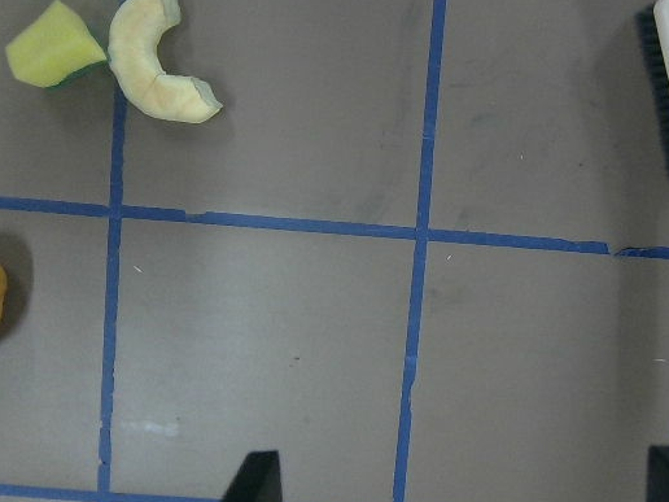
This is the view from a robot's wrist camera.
| the wedge length estimate (cm) | 6.7 |
| 3D distance between the slice at (134, 55) and the wedge at (55, 46) (cm) | 5.6 |
